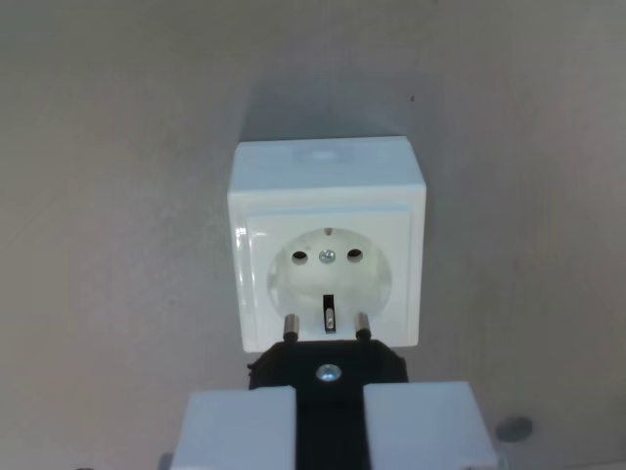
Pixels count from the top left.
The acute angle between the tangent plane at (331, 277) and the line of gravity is 85 degrees.
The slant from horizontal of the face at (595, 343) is 0 degrees.
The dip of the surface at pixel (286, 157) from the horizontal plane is 88 degrees.
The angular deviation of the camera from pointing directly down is 26 degrees.
